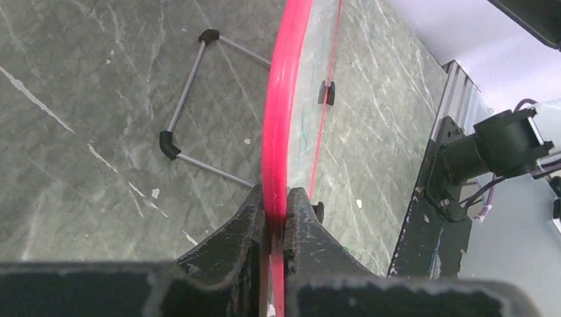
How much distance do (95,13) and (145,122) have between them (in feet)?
0.357

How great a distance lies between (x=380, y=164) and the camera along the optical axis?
0.538 m

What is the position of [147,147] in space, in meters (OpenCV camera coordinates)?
(-0.112, -0.010, 0.347)

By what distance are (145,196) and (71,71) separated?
117mm

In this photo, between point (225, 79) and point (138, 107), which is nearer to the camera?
point (138, 107)

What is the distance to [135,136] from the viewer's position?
34.3 centimetres

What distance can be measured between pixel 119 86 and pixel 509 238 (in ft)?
2.165

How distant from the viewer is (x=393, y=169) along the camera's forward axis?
551 mm

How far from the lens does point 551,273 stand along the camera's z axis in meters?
0.739

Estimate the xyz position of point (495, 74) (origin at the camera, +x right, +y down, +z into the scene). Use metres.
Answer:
(0.438, -0.171, 0.800)

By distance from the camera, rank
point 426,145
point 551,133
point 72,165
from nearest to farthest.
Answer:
point 72,165 < point 551,133 < point 426,145

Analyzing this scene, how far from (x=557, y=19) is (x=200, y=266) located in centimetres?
23.8

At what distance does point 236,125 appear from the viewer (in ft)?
1.356

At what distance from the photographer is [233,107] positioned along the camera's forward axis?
0.419 metres

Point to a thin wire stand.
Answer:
(168,145)

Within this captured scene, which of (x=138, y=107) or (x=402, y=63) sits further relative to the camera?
(x=402, y=63)

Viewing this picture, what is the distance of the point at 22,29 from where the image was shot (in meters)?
0.318

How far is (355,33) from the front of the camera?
0.620 m
